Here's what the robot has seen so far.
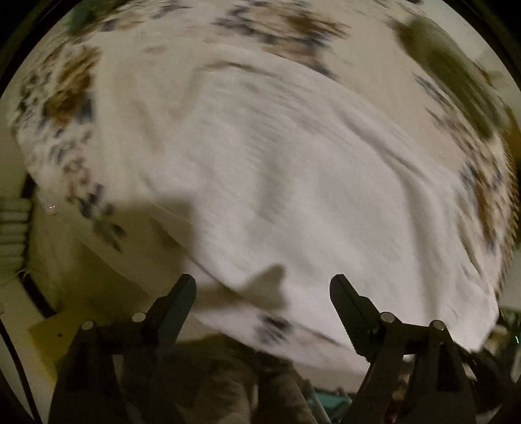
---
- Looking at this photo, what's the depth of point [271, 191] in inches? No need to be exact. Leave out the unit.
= 5
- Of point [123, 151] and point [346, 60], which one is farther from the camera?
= point [346, 60]
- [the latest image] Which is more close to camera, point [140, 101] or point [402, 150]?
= point [140, 101]
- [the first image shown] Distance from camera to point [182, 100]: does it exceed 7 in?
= No.
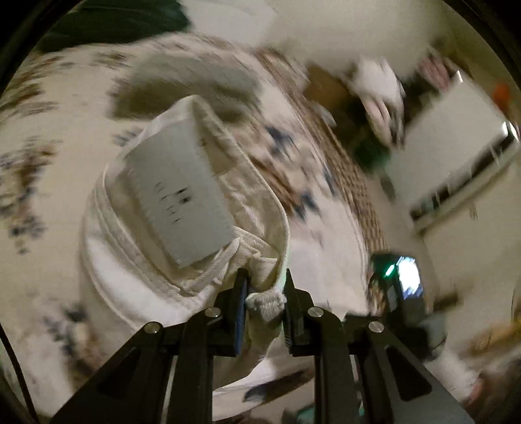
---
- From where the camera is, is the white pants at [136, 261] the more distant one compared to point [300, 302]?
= Yes.
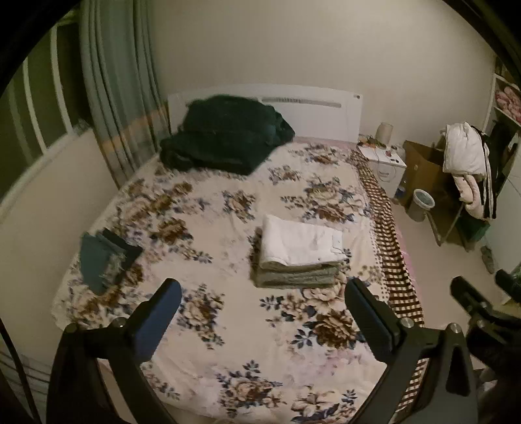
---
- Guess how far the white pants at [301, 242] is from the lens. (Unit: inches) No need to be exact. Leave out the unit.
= 26
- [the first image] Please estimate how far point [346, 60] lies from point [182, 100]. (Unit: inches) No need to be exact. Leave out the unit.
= 7
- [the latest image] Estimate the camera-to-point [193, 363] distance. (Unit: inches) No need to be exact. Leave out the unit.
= 18
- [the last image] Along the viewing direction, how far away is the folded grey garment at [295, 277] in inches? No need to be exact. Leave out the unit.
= 25
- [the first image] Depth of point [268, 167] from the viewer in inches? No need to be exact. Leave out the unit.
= 5
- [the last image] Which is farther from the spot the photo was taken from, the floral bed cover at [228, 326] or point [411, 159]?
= point [411, 159]
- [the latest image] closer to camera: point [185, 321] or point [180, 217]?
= point [185, 321]
